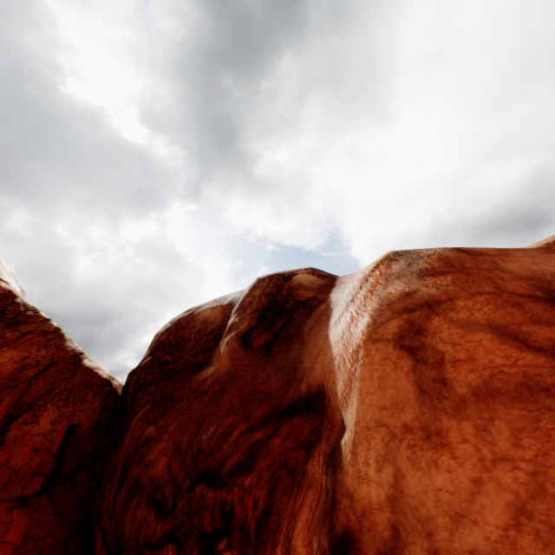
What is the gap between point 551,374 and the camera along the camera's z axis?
2596 mm

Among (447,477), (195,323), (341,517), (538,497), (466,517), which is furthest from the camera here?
(195,323)

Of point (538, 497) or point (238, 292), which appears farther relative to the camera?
point (238, 292)

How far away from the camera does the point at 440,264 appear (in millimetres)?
4441

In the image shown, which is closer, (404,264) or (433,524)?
(433,524)

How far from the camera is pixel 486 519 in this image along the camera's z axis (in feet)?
7.83

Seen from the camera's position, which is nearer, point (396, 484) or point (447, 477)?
point (447, 477)

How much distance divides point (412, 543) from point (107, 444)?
11.6 metres

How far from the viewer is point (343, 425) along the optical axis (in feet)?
12.9

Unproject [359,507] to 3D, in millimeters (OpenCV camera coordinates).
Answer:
(923, 2594, 3127)

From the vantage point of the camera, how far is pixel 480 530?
238 centimetres

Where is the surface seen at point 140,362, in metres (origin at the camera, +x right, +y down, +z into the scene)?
(-5.93, 3.71, 12.05)

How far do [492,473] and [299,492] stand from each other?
266cm

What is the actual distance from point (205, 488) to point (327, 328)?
371 centimetres

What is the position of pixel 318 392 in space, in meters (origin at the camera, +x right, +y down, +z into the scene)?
(0.78, 2.18, 5.27)

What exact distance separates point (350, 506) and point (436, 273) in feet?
10.9

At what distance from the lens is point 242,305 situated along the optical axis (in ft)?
30.2

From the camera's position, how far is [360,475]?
327 cm

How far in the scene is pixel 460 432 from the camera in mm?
2799

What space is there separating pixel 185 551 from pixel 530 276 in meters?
6.91

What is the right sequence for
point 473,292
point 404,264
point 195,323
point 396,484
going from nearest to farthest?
point 396,484, point 473,292, point 404,264, point 195,323

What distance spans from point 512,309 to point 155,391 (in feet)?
32.1

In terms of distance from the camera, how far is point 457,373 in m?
3.11
